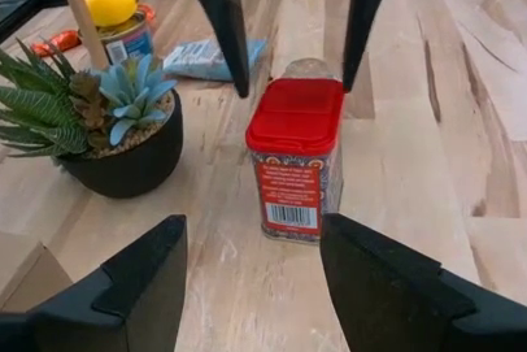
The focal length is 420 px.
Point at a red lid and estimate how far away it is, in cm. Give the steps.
Location: (296, 121)
Endpoints: (254, 115), (339, 118)
Size in the image = √((339 - 254)² + (118 - 115)²) = 85 px
Actual size ≈ 4.7 cm
Distance = focal length × actual size / size in the image = 420 × 4.7 / 85 = 23.2 cm
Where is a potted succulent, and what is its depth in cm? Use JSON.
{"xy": [96, 120], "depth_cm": 27.1}
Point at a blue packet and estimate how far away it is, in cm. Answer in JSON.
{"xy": [195, 61], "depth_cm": 44.2}
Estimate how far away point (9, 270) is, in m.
0.155
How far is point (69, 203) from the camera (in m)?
0.345
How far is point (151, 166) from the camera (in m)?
0.307
